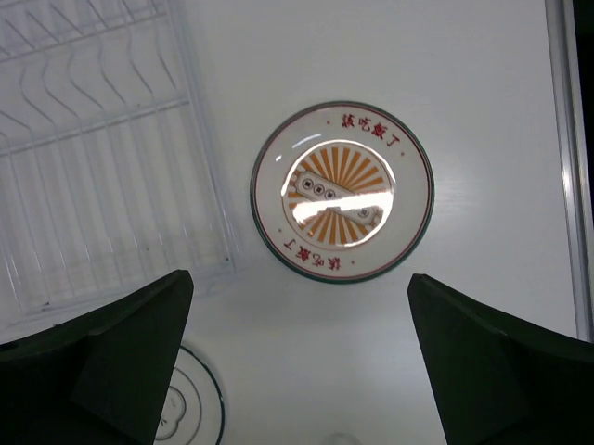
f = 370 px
The ringed plate at pixel x=190, y=408 would end up on which side, right or left, if the picture were turned through 360°?
left
Nudging the raised rail at pixel x=565, y=166 sideways with fingers on its left side in the camera's view: toward the gripper or away from the gripper?
away from the gripper
